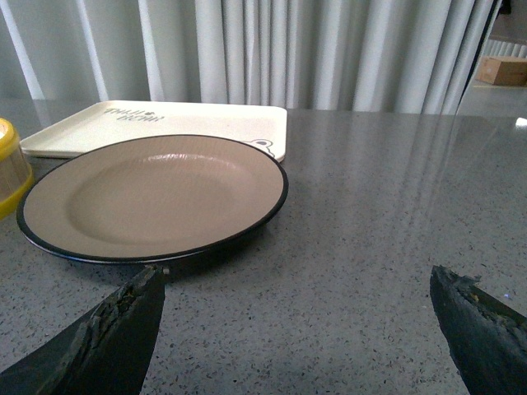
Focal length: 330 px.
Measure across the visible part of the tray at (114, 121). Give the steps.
Actual size: about 39.1 cm
Opposite edges: (45, 128), (286, 132)
Apparent size = sqrt((286 - 45)^2 + (132 - 128)^2) = 241 px
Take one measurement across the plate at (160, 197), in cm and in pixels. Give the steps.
Actual size: about 21.2 cm
Opposite edges: (17, 219), (287, 180)
Apparent size = sqrt((287 - 17)^2 + (219 - 180)^2) = 273 px
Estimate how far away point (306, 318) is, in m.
0.23
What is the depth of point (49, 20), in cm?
68.1
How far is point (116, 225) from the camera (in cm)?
28.7
